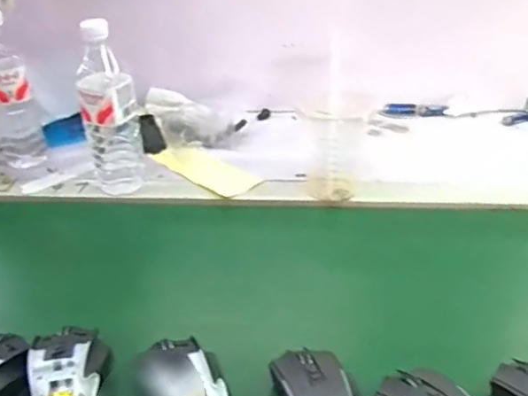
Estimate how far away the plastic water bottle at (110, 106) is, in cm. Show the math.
Opposite edges: (91, 19), (125, 194)
True size: about 23.2 cm
Apparent size = sqrt((125 - 91)^2 + (194 - 19)^2) = 178 px
Focal length: about 580 px
Depth = focal length * true size / apparent size = 580 * 23.2 / 178 = 75.6 cm
